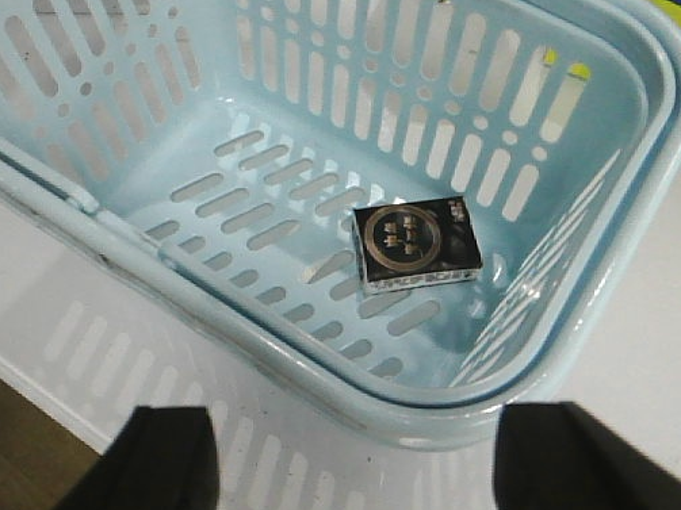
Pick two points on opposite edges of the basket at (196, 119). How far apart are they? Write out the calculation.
Physical size ≈ 23.9 cm
Opposite edges: (18, 206), (655, 206)
Size in pixels = 655 - 18 = 637 px
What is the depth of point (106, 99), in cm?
40.4
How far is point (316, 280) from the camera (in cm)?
43.0
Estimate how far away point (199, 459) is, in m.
0.10
